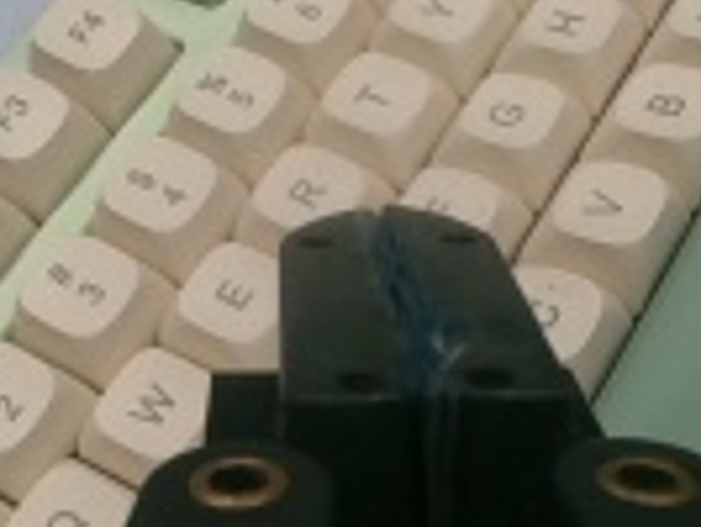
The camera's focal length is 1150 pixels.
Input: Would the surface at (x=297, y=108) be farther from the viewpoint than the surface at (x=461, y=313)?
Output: yes
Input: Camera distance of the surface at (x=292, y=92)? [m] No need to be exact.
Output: ~0.17 meters
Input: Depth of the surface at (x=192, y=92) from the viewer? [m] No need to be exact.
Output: ~0.17 meters
